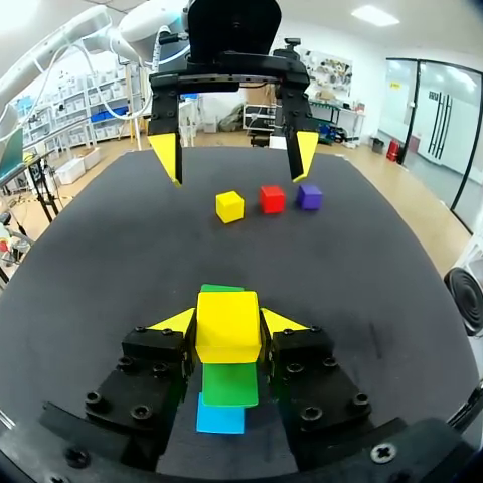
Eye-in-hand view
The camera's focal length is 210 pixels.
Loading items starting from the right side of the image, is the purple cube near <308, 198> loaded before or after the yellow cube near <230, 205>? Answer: before
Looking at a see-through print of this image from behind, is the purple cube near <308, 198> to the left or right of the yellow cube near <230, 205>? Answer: left
